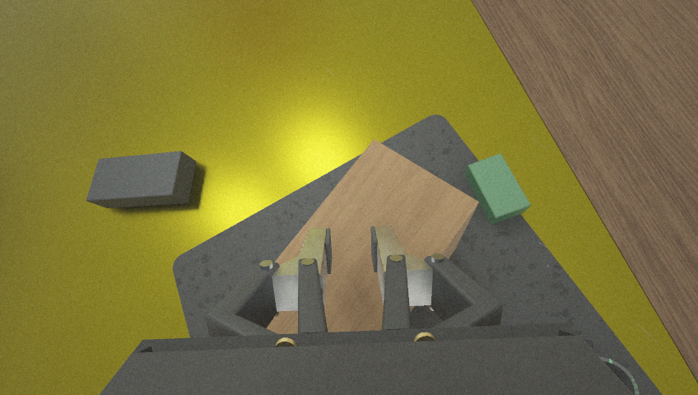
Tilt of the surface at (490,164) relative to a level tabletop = 0 degrees
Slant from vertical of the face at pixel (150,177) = 90 degrees
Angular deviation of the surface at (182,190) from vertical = 0 degrees
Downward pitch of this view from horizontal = 67 degrees
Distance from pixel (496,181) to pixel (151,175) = 0.345 metres
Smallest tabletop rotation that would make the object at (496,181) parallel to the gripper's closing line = 74 degrees
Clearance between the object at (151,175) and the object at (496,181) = 0.292 metres
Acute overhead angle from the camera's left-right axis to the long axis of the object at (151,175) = 1 degree
